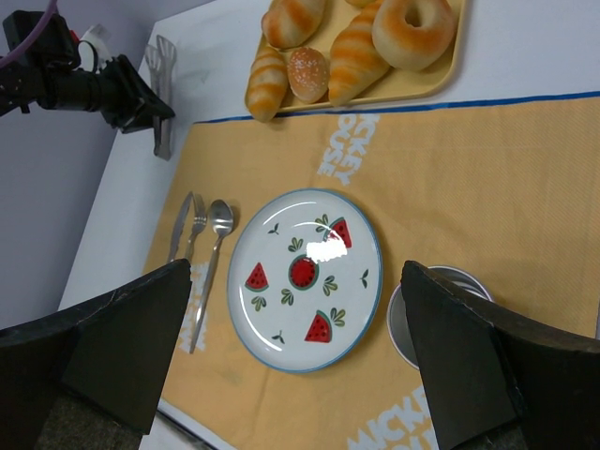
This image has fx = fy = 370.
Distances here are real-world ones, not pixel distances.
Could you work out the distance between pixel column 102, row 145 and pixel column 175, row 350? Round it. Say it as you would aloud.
fifty-three centimetres
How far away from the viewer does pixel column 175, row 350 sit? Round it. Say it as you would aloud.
fifty-one centimetres
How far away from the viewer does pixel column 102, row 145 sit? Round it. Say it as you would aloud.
eighty centimetres
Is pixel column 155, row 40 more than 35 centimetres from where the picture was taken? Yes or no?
yes
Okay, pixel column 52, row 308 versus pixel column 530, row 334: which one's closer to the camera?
pixel column 530, row 334
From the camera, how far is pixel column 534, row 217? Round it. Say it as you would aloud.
thirty-one centimetres
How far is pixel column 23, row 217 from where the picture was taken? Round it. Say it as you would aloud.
seventy centimetres
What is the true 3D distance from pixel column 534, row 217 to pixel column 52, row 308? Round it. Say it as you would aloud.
eighty-seven centimetres
